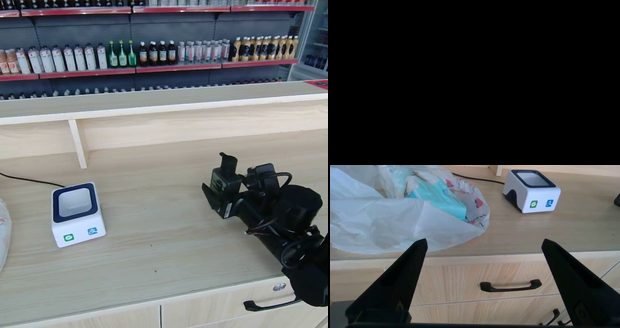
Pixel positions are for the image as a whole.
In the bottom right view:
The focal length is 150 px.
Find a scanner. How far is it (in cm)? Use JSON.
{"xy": [532, 192], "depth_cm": 31.8}
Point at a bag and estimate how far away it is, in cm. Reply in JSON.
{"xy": [397, 219], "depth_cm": 15.7}
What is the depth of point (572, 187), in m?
0.542
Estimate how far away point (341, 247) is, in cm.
14.6
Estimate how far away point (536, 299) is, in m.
0.375
